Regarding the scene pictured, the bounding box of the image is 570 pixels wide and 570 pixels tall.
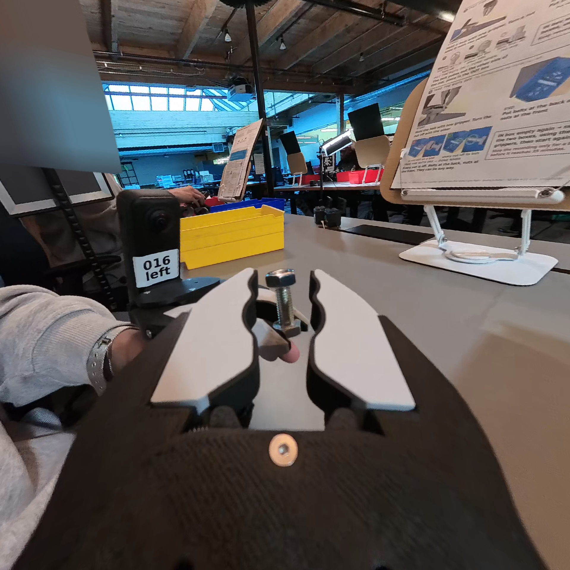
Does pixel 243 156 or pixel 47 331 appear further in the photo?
pixel 243 156

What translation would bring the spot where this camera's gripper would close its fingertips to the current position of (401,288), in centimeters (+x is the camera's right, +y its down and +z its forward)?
(20.2, 1.2, 26.8)

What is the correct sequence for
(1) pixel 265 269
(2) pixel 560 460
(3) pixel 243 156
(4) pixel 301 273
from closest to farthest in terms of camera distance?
(2) pixel 560 460 → (4) pixel 301 273 → (1) pixel 265 269 → (3) pixel 243 156

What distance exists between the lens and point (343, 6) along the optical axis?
359.9cm

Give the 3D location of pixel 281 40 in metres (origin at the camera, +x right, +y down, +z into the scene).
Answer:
(-0.076, -5.030, 4.926)

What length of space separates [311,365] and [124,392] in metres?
0.05

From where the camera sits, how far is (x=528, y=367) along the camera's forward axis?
24.2cm

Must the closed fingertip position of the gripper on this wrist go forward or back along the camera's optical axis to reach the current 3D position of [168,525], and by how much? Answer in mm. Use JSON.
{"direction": "back", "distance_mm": 105}

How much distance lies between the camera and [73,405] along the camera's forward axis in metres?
0.33

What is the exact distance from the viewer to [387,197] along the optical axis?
499mm

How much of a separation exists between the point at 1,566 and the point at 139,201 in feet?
0.78

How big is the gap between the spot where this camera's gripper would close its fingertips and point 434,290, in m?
0.35

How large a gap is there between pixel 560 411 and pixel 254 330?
0.871ft

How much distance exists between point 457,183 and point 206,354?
483mm

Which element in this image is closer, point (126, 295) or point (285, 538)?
point (285, 538)

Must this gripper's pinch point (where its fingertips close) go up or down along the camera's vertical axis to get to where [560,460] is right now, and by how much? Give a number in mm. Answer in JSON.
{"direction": "down", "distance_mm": 131}

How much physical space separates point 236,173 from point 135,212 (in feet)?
4.39

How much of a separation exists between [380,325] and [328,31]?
660.2 cm

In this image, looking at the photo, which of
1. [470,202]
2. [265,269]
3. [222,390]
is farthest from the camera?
[265,269]

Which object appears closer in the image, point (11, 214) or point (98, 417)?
point (98, 417)

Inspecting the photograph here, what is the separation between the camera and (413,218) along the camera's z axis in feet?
6.33

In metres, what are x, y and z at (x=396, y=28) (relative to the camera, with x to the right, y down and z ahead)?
(2.158, -4.957, 4.629)

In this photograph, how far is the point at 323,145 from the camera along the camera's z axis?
88.75 inches

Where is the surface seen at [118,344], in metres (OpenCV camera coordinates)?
(-0.162, 0.058, 0.233)

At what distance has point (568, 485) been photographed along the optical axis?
157 mm

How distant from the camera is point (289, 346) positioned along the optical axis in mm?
138

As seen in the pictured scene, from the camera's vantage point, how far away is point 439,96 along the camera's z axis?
43.2 cm
